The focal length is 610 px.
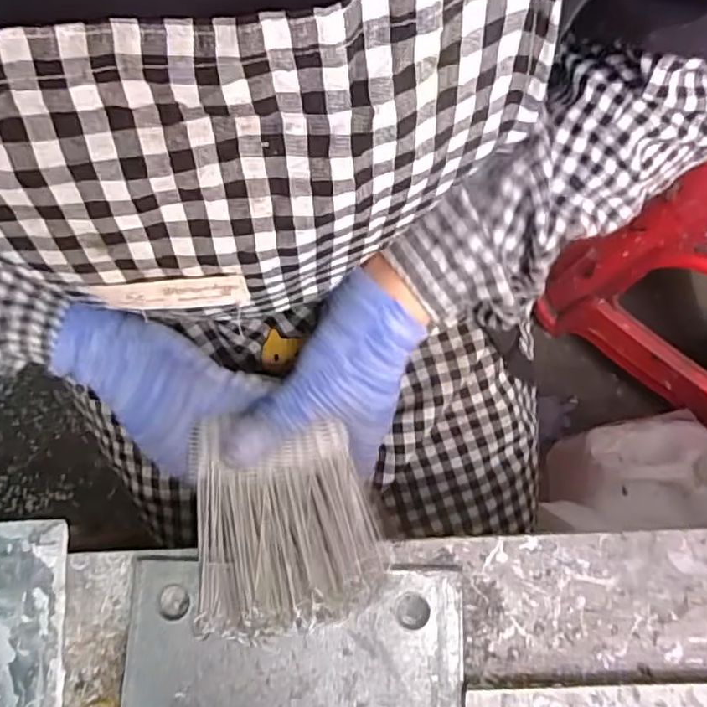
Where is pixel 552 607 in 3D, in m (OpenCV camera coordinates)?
(0.116, 0.149, 0.357)

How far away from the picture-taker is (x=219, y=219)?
0.227m

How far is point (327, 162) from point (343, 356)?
0.453ft

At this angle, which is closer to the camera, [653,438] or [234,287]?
[234,287]

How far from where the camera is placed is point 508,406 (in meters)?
0.481

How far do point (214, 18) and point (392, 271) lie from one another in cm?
17.4

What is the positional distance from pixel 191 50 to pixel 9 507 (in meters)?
1.126

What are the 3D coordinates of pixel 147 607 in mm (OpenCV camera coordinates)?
(-121, 149, 359)

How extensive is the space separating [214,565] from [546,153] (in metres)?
0.271

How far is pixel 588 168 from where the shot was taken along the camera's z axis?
30.4 centimetres

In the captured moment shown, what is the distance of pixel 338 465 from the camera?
34.6 cm

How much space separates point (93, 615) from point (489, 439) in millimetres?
302

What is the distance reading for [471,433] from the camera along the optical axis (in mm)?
482

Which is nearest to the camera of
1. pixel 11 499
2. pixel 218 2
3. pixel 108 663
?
pixel 218 2

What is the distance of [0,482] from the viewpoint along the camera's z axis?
1.100 meters

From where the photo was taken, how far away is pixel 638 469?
81.4cm

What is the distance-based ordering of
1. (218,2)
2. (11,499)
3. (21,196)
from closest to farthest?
(218,2), (21,196), (11,499)

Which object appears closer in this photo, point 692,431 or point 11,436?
point 692,431

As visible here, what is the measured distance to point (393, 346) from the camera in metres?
0.333

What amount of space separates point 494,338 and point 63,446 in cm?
92.9

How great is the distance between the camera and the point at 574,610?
35.6 cm

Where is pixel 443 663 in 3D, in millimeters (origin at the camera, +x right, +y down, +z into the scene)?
(51, 176, 347)

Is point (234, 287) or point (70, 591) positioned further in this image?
point (70, 591)
